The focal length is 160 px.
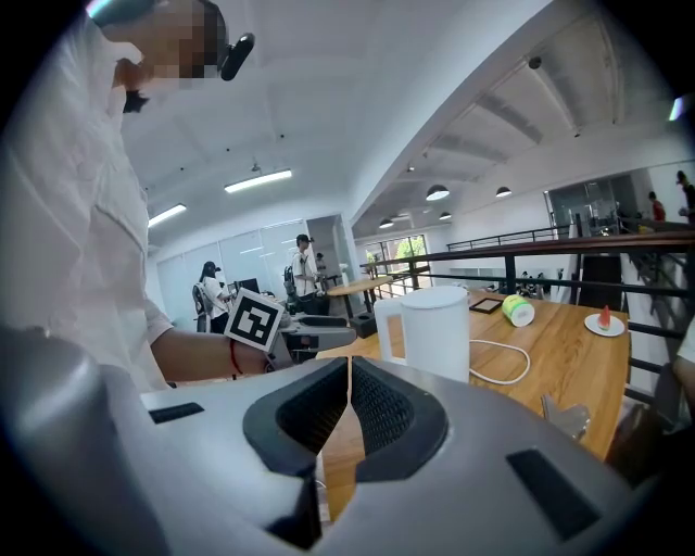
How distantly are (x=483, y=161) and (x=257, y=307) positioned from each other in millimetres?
6322

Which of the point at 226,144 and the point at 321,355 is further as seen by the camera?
the point at 226,144

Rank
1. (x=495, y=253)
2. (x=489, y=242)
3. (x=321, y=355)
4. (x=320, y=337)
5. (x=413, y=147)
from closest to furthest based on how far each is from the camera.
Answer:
1. (x=320, y=337)
2. (x=321, y=355)
3. (x=495, y=253)
4. (x=413, y=147)
5. (x=489, y=242)

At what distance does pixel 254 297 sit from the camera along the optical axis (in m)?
0.196

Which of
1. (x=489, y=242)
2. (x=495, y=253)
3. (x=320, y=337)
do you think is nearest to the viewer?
(x=320, y=337)

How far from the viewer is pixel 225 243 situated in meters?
3.278

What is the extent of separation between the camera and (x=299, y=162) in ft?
10.245

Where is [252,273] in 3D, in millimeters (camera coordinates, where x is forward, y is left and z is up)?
(3524, 2249, 102)

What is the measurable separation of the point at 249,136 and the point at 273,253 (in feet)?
8.068

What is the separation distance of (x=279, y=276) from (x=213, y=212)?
7.302 feet

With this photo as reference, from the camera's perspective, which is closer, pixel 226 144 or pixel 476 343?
pixel 476 343

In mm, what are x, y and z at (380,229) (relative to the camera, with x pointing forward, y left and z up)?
(5780, -1159, 1738)

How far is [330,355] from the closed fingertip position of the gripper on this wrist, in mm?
577

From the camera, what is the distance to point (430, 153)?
320.2cm

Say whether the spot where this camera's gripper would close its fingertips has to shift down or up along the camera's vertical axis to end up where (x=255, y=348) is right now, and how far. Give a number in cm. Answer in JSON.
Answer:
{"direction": "down", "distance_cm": 4.3}

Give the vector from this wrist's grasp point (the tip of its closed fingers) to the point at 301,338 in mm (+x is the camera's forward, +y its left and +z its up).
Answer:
(114, 60, -33)

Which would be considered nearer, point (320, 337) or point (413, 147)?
point (320, 337)

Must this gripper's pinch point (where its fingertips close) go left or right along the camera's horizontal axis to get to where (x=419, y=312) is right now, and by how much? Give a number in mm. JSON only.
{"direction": "right", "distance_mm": 136}

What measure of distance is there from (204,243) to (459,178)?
306.32 inches

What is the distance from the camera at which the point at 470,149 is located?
9.791 ft

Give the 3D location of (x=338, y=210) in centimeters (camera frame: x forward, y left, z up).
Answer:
(373.9, 24.8, 160.3)

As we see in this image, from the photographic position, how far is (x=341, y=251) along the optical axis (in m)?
4.186

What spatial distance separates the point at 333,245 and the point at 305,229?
0.840m

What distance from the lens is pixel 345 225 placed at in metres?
3.846

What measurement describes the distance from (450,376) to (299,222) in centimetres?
394.2

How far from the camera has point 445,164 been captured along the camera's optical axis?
369.1 cm

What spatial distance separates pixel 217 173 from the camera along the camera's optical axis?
2.531 m
